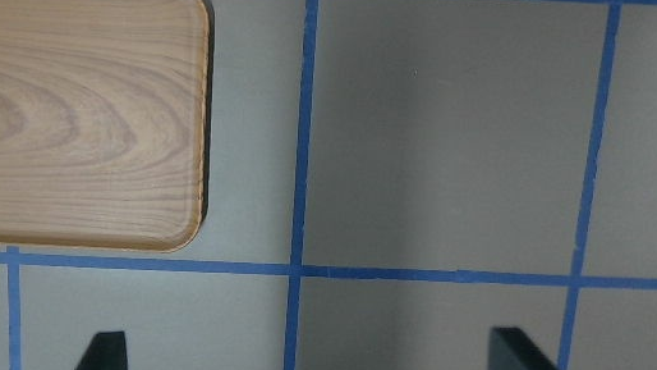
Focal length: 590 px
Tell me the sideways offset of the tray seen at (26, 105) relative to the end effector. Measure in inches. 8.1 left
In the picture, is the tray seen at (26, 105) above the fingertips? yes
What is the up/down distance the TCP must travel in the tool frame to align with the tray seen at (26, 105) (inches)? 1.6 up
